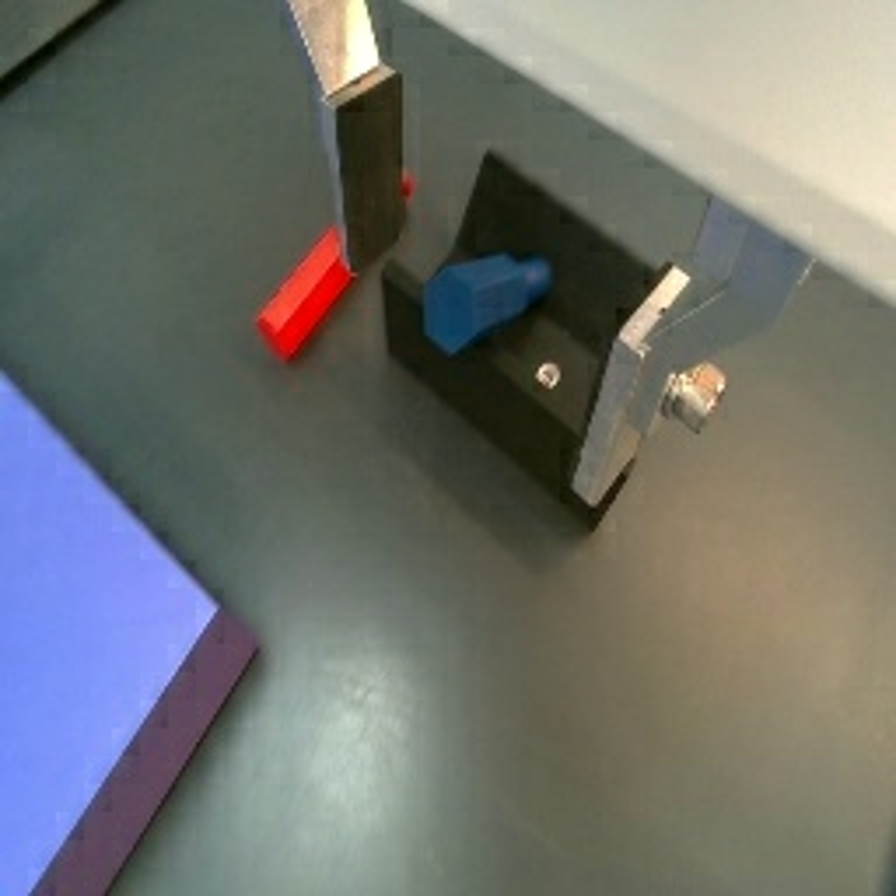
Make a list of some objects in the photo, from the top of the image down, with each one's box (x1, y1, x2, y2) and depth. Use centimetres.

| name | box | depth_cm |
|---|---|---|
| red plastic peg | [256, 228, 354, 360] | 26.8 |
| blue plastic peg | [424, 256, 553, 354] | 18.8 |

